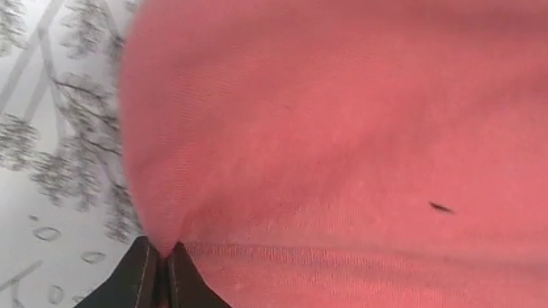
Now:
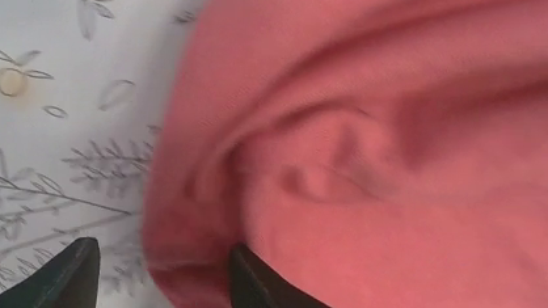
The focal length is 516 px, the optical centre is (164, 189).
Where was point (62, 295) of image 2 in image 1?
on the gripper
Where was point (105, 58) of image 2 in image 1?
out of view
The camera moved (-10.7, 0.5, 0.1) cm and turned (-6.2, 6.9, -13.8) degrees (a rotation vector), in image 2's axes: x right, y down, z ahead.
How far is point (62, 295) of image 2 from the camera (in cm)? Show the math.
Match in image 1: it moves with the camera, so can't triangulate
Depth by eye ~ 10.2 cm
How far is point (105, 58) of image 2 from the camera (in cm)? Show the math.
Match in image 1: out of view, so can't triangulate
Depth by eye ~ 13.9 cm
